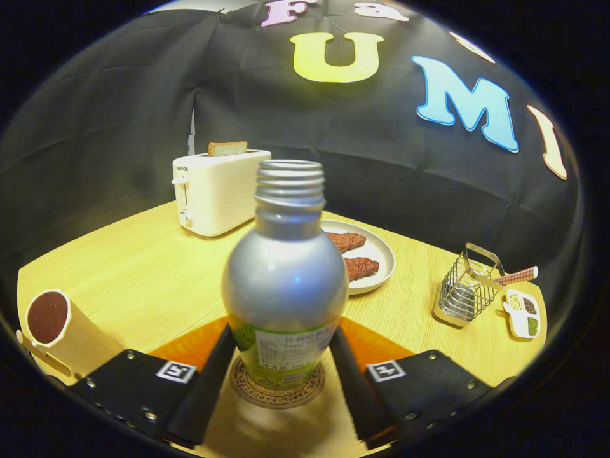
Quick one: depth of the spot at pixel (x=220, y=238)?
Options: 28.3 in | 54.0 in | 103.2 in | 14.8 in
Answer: 14.8 in
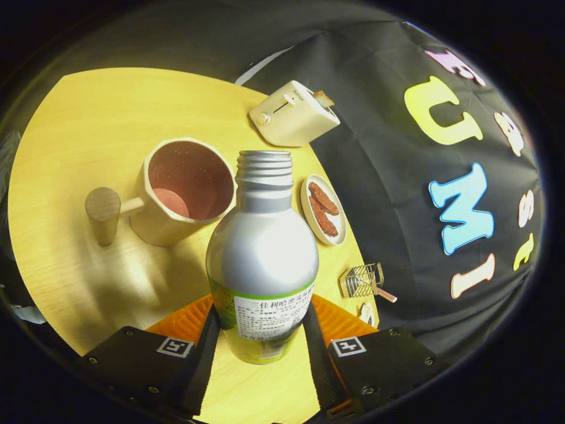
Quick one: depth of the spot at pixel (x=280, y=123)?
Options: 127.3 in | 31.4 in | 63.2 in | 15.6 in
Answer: 15.6 in
